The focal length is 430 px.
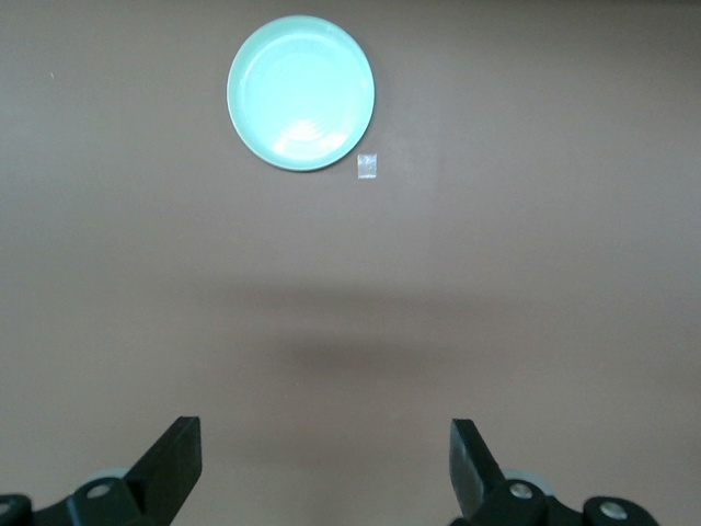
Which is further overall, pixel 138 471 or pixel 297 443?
pixel 297 443

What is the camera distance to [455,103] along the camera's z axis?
53.6 centimetres

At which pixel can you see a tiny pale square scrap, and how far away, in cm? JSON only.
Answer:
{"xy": [369, 166], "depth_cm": 55.1}

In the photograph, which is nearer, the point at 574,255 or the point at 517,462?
the point at 574,255

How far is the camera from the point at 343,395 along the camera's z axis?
1.956ft

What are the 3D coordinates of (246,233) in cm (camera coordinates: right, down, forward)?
(-14.3, -4.5, 56.8)

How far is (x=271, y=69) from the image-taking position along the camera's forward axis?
53.6 centimetres

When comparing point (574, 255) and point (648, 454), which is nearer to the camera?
point (574, 255)

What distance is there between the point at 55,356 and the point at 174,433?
23.59 inches

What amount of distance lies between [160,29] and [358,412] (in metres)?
0.570

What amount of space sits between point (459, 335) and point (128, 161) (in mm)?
501

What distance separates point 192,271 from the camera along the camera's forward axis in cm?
57.7

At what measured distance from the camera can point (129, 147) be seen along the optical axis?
55.6 centimetres

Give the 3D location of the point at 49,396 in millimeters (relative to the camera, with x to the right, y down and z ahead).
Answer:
(-441, 186, 610)

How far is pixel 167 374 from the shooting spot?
23.61 inches

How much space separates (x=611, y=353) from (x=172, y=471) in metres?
0.610

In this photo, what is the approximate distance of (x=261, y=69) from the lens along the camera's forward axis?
0.536m

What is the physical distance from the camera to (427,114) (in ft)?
1.770
